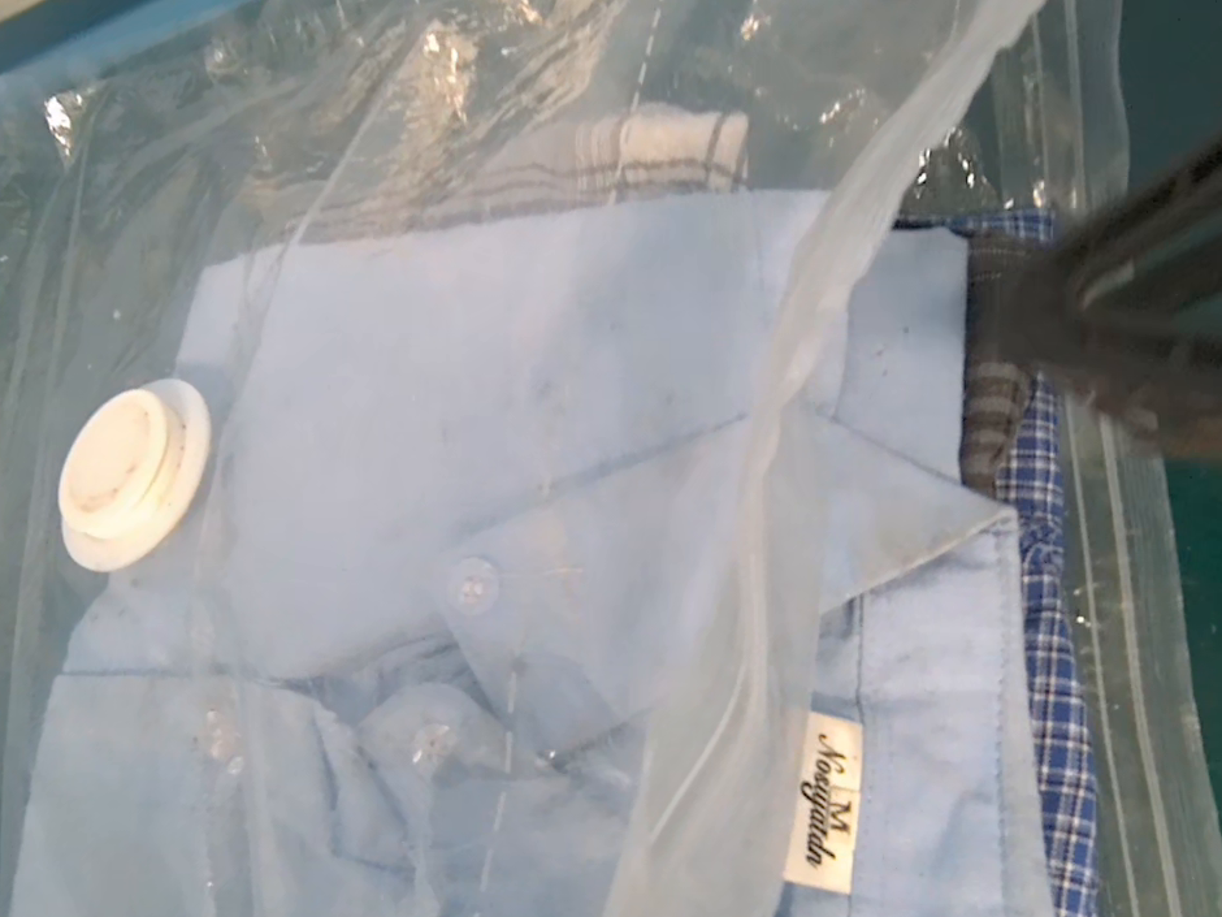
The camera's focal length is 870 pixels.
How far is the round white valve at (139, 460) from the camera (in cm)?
22.1
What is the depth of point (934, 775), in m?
0.17
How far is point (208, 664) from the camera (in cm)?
21.1
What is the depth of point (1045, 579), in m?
0.20
